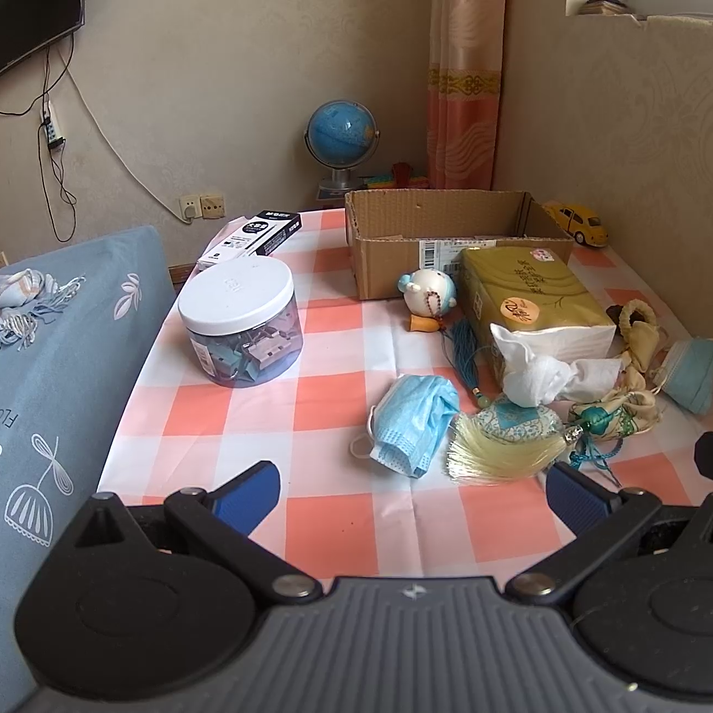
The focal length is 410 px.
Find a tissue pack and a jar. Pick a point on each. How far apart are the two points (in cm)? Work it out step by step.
Tissue pack: at (533, 296), depth ≈ 31.3 cm
Jar: at (241, 324), depth ≈ 28.0 cm
Gap across the image ≈ 22.3 cm
Depth gap = 31.3 - 28.0 = 3.3 cm
Straight-line distance = √(gap across the image² + depth gap²) = √(22.3² + 3.3²) = 22.5 cm
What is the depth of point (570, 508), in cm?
11.4
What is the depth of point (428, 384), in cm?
27.7
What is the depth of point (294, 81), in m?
1.02
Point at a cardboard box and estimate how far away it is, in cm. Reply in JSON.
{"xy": [445, 242], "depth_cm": 37.0}
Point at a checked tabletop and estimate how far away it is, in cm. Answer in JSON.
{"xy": [331, 395], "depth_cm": 31.6}
